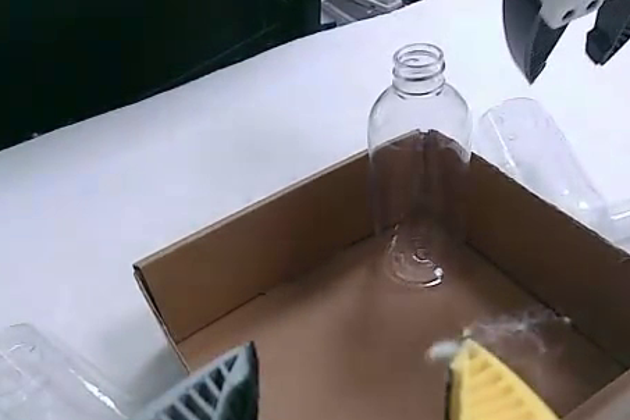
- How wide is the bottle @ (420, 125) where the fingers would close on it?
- 4.2 centimeters
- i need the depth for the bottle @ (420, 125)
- 24.9 centimeters
